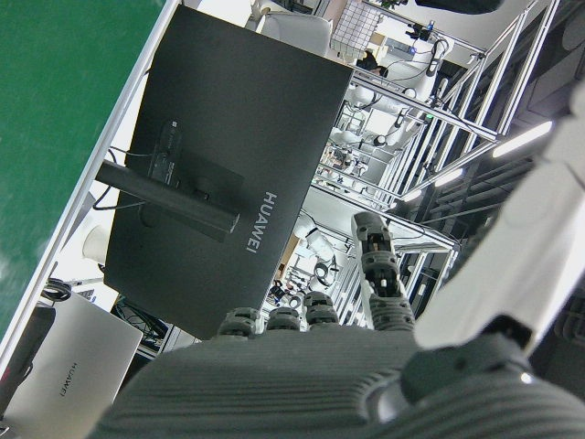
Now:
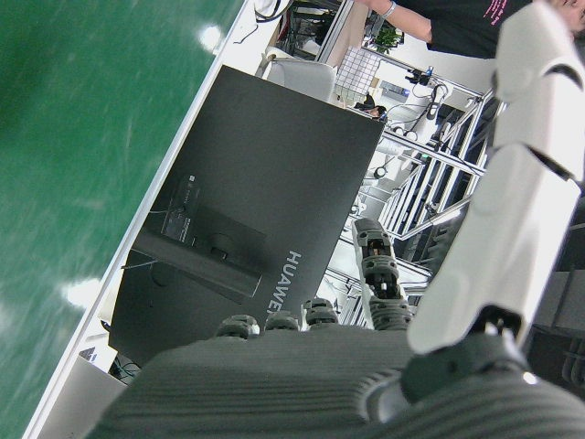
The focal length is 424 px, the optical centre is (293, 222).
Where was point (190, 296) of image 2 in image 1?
[176, 236]
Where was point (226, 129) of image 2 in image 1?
[205, 76]
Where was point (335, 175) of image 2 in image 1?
[308, 119]
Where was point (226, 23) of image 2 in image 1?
out of view
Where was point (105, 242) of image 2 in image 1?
[74, 157]
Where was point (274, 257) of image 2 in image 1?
[252, 198]
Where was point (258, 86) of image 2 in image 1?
[234, 33]
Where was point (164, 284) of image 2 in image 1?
[152, 226]
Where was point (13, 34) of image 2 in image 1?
out of view
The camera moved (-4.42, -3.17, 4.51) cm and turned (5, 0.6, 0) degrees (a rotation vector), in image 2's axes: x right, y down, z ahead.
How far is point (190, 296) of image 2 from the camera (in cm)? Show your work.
In image 1: (176, 236)
Lens distortion: small
Corrected for the turn = (176, 236) rotated by (-5, -0.6, 0) degrees = (170, 273)
Shift in y = 273 − 296 = -23 px
Pixels from centre = 273 − 222 = 51 px
Depth = (focal length × move down − pixels from centre × move ahead) / shift = (424 × (-3.17) − 51 × 4.51) / (-23) = (-1344.08 − 230.01) / (-23) = -1574.09 / (-23) = 68.4 cm
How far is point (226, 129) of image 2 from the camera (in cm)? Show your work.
In image 1: (205, 76)
Lens distortion: small
Corrected for the turn = (205, 76) rotated by (-5, -0.6, 0) degrees = (203, 116)
Shift in x = 203 − 226 = -23 px
Pixels from centre = 203 − 293 = -90 px
Depth = (focal length × move right − pixels from centre × move ahead) / shift = (424 × (-4.42) − (-90) × 4.51) / (-23) = (-1874.08 − (-405.9)) / (-23) = -1468.18 / (-23) = 63.8 cm
